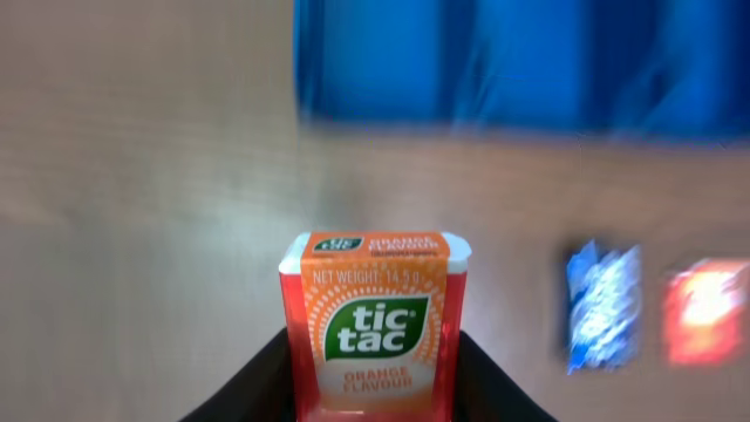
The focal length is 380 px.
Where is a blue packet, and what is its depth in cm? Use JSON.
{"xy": [602, 279], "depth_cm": 28.9}
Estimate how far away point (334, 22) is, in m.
0.254
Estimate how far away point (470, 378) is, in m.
0.073
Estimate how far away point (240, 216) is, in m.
0.269
